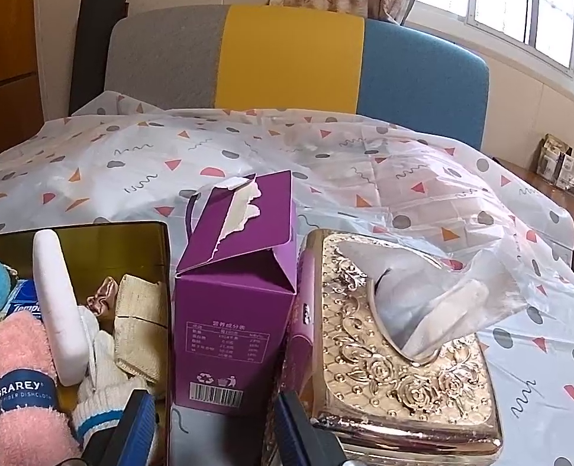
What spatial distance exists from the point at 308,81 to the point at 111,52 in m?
0.615

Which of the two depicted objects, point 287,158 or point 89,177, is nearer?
point 89,177

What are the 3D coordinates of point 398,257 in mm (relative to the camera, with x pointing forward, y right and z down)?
(191, 61, 11)

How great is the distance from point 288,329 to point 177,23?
1.051m

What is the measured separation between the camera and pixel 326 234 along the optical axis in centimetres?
26.1

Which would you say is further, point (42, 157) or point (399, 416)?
point (42, 157)

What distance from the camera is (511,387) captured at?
0.980ft

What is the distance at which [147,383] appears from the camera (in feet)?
0.658

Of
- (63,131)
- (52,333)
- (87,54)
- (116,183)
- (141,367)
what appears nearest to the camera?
(52,333)

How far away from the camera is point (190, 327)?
183 mm

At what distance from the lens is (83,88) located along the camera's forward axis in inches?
41.17

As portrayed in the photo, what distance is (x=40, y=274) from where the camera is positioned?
0.631 ft

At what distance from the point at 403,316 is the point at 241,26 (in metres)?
0.982

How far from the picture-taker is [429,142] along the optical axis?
0.801m

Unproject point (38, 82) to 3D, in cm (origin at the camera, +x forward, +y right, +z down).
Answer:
(120.8, -100.5, -71.7)

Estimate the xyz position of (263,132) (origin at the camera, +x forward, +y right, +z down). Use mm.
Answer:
(865, -51, -246)

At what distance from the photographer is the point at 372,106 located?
0.931 m

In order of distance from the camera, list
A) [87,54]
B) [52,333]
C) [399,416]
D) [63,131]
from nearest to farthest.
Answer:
[399,416] < [52,333] < [63,131] < [87,54]

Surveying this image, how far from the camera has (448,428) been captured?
0.452 ft

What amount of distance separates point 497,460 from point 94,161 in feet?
2.175

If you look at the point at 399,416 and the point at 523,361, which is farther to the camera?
the point at 523,361

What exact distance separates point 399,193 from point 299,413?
0.560 metres

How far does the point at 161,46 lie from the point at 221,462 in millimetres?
1083
